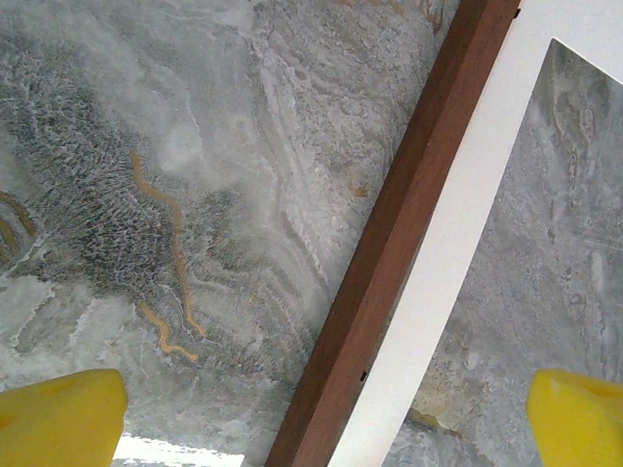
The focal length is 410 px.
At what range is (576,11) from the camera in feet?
0.617

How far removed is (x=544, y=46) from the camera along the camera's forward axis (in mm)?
184

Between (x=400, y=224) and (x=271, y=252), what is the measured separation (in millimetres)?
48

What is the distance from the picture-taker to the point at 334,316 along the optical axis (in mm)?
158

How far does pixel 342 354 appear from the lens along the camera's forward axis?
0.492ft

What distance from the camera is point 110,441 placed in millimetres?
89

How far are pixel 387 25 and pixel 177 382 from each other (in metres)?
0.145

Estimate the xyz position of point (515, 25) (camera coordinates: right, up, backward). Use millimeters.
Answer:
(86, 88, -170)

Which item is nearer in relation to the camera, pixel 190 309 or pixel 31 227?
pixel 31 227

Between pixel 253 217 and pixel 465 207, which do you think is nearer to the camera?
pixel 253 217

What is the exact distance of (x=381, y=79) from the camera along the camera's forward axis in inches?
5.91

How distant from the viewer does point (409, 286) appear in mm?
173

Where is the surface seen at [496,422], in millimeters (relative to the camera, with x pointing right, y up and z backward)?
(109, -111, -234)

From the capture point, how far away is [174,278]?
0.130 metres

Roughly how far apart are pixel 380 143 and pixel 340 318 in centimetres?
6.9

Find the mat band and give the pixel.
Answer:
(470, 229)

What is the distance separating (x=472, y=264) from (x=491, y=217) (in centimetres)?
2.4

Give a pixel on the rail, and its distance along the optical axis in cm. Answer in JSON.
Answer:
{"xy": [398, 251], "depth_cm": 15.3}

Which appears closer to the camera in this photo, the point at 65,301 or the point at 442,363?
the point at 65,301
